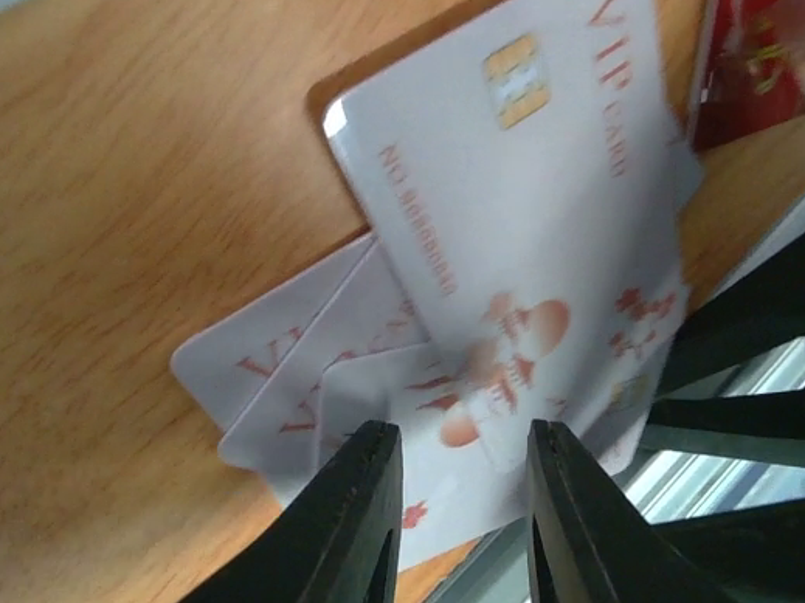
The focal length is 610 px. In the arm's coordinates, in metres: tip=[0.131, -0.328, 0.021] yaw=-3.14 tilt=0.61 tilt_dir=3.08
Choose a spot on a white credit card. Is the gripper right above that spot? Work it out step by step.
White credit card: at (504, 157)
Going straight down, the gripper lands at: (428, 412)
Gap right in the picture: about 0.014 m
Gap up in the picture: about 0.043 m
Picture right, in the arm's axes = (cos(yaw), sin(yaw)) = (cos(-3.14), sin(-3.14)) = (-1.000, -0.002)
Picture up, in the arm's axes = (-sin(yaw), cos(yaw)) = (0.002, -1.000)
Move = gap right * picture right + gap up * picture up = 0.014 * (-1.000, -0.002) + 0.043 * (0.002, -1.000) = (-0.014, -0.043) m
Goal = tip + move = (0.131, -0.328) + (-0.014, -0.043) = (0.117, -0.371) m
Length of the move = sqrt((-0.014)^2 + (-0.043)^2) = 0.045 m
Lined up (within 0.02 m)? 0.045 >= 0.02, so no
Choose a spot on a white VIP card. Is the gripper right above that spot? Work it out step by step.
White VIP card: at (228, 360)
Going straight down, the gripper lands at: (428, 412)
Gap right in the picture: about -0.029 m
Gap up in the picture: about 0.023 m
Picture right, in the arm's axes = (cos(yaw), sin(yaw)) = (cos(-3.14), sin(-3.14)) = (-1.000, -0.002)
Picture up, in the arm's axes = (-sin(yaw), cos(yaw)) = (0.002, -1.000)
Move = gap right * picture right + gap up * picture up = -0.029 * (-1.000, -0.002) + 0.023 * (0.002, -1.000) = (0.029, -0.023) m
Goal = tip + move = (0.131, -0.328) + (0.029, -0.023) = (0.160, -0.351) m
Length of the move = sqrt(0.029^2 + (-0.023)^2) = 0.037 m
Lined up (within 0.02 m)? 0.037 >= 0.02, so no
